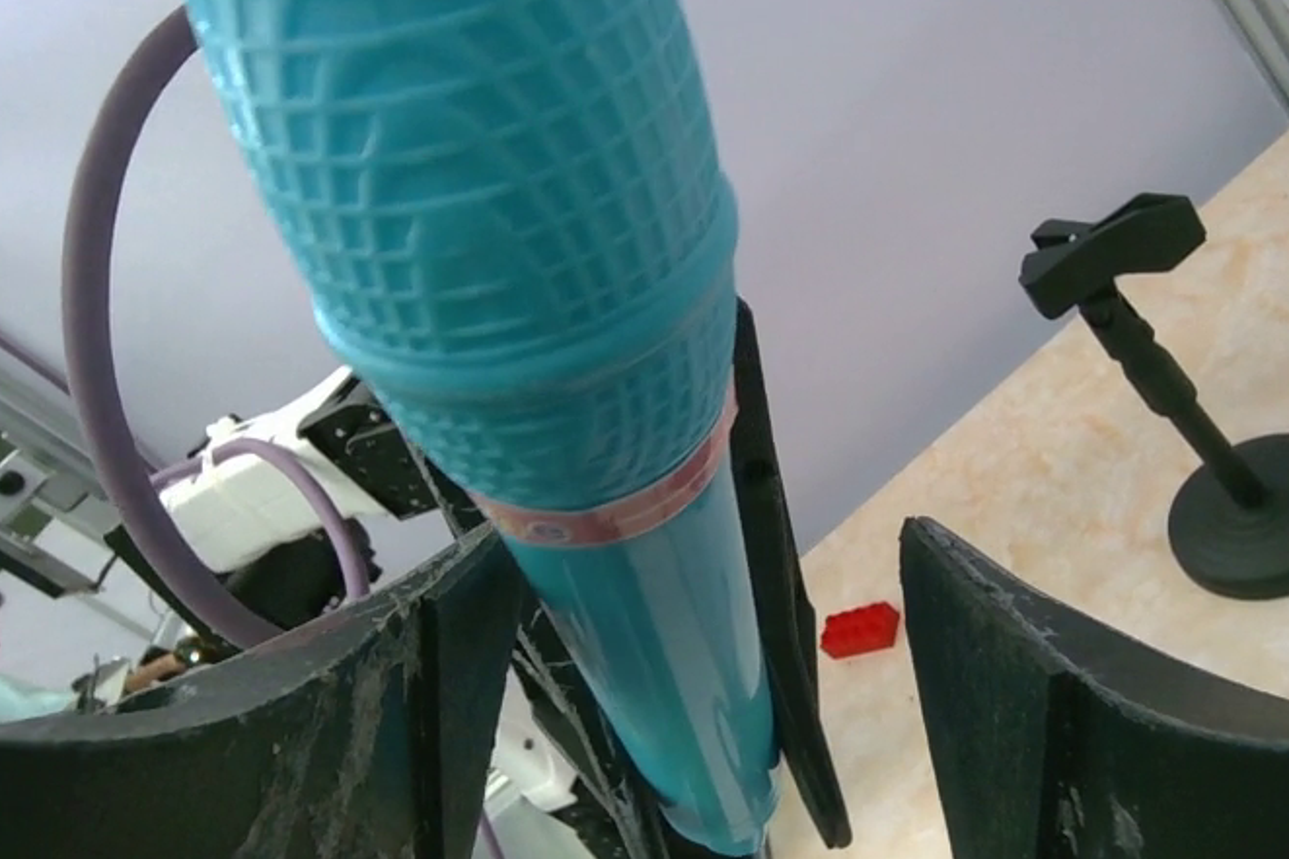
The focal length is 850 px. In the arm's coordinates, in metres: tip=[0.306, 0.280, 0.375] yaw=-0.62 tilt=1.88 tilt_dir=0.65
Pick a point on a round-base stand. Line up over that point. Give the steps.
Round-base stand: pixel (1258, 552)
Going straight down, the gripper lands: below the image
Offset right in the image ≈ 0.098 m
Offset up in the image ≈ 0.257 m
Image right, in the arm's axes = (cos(yaw), sin(yaw)) = (cos(-0.62), sin(-0.62)) = (0.814, -0.581)
Image up, in the arm's axes = (-sin(yaw), cos(yaw)) = (0.581, 0.814)
Move = offset right × image right + offset up × image up = 0.098 × (0.814, -0.581) + 0.257 × (0.581, 0.814) = (0.229, 0.152) m
Goal = tip + move = (0.306, 0.280) + (0.229, 0.152) = (0.535, 0.432) m
Length of the move = √(0.229² + 0.152²) = 0.275 m
Lined up before the move (within 0.02 m)? 0.275 ≥ 0.02, so no
